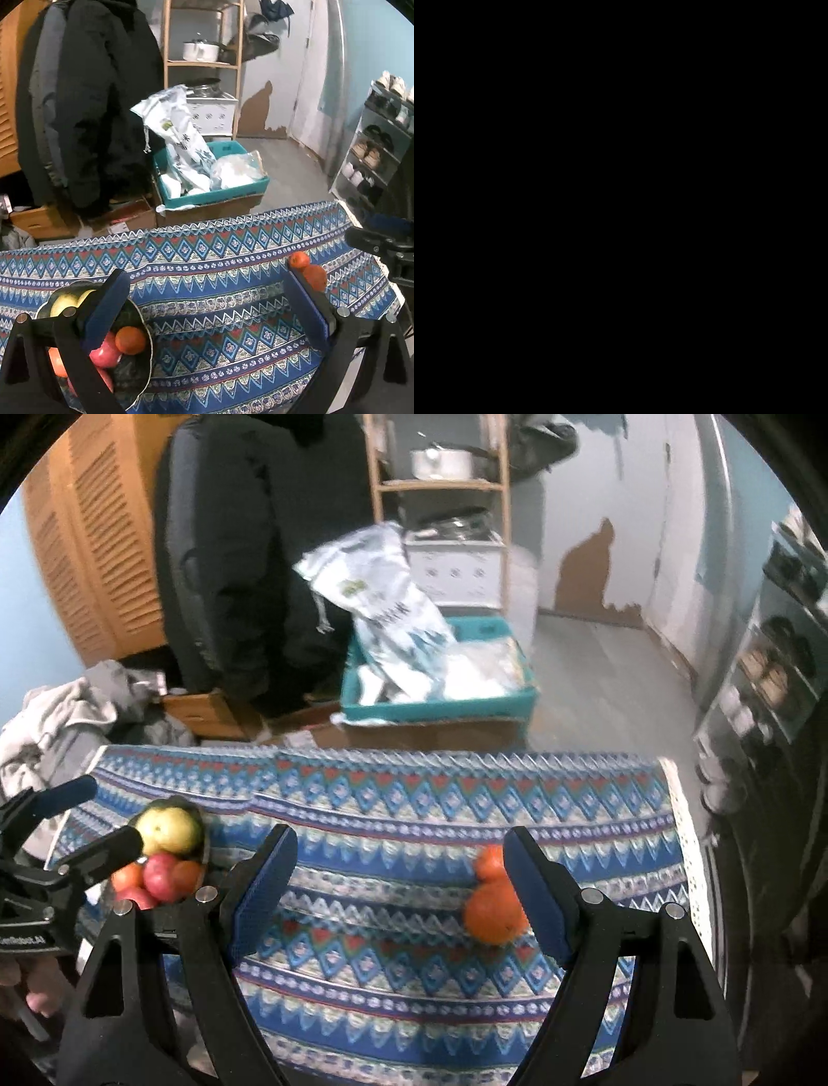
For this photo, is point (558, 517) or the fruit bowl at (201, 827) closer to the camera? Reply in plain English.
That's the fruit bowl at (201, 827).
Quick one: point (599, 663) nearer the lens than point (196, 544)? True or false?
False.
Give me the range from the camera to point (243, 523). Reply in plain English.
Looks like 0.42 m.
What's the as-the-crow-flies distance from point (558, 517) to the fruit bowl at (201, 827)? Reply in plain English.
Estimated: 1.67 m.
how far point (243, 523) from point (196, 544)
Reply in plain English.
Best guess: 0.11 m.
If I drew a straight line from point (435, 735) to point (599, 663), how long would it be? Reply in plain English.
1.02 m or so.
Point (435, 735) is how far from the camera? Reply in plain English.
I'd estimate 0.58 m.
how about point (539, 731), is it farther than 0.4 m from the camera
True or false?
True.
